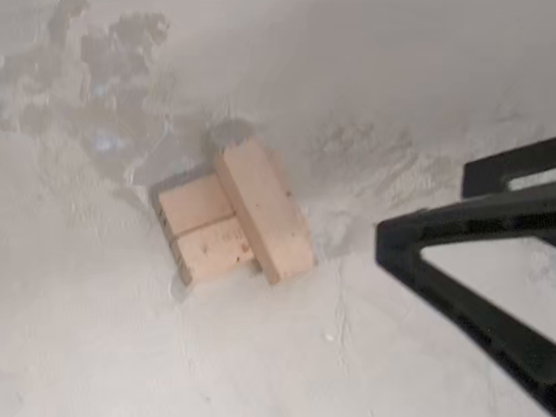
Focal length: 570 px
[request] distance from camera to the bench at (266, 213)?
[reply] 31.7 cm.
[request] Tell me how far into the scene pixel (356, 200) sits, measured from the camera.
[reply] 37.6 cm.
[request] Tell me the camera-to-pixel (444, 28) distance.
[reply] 45.0 cm.
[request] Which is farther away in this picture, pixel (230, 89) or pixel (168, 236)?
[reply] Pixel (230, 89).
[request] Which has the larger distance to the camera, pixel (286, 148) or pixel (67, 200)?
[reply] Pixel (286, 148).
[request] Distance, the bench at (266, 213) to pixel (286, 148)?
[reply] 6.6 cm.
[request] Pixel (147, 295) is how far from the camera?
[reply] 30.5 cm.
